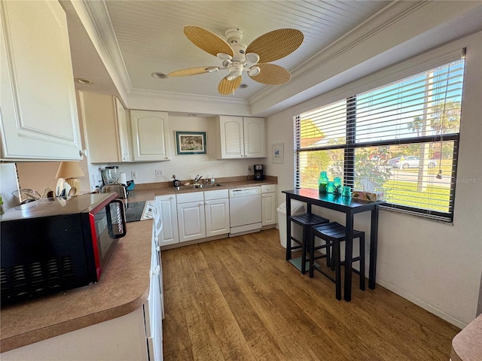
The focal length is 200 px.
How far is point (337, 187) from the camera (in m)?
2.246
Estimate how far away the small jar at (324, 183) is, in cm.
238.1
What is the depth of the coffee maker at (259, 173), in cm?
379.1
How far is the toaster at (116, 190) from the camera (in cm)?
229.1
